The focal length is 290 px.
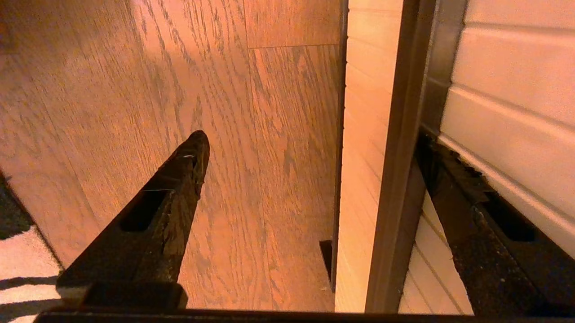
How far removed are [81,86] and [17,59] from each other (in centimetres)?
7.0

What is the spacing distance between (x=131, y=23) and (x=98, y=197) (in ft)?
0.882

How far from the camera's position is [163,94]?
388 mm

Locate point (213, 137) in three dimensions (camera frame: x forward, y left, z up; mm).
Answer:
(425, 110, 35)

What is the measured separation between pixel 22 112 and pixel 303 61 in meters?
0.378

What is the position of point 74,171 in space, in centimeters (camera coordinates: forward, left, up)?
(42.6, 31.7, -1.4)

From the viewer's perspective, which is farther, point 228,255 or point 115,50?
point 228,255

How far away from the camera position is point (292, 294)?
2.024 ft

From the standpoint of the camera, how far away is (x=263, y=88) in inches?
15.73

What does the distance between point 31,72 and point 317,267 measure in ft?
1.803

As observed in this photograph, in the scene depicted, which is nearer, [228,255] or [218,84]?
[218,84]

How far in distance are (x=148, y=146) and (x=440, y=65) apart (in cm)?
40.4

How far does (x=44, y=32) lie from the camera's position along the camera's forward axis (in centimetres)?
34.0

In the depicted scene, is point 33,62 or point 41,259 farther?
point 41,259

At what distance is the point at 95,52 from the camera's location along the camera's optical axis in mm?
355

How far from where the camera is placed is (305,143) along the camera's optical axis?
448 mm

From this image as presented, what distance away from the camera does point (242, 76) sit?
0.389 meters

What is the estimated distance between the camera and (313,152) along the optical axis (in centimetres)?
45.6

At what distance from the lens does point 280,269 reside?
57.6 centimetres

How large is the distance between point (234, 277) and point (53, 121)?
0.398 metres

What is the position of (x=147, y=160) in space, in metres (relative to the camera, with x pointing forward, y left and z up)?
(0.430, 0.210, 0.002)
